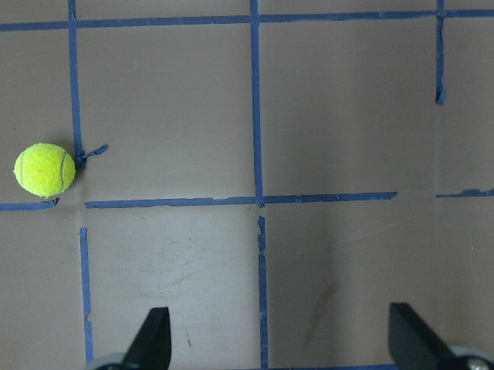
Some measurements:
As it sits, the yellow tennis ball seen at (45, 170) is 0.06 m tall.
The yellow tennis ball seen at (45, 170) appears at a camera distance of 0.42 m.
